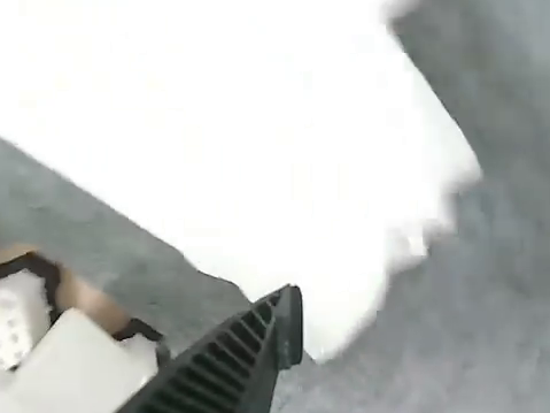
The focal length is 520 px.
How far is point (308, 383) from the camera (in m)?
0.246
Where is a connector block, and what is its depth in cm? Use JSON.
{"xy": [31, 367], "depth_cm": 19.6}
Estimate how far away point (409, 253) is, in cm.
21.1
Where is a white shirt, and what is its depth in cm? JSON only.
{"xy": [215, 92], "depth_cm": 18.6}
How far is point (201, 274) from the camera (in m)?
0.221
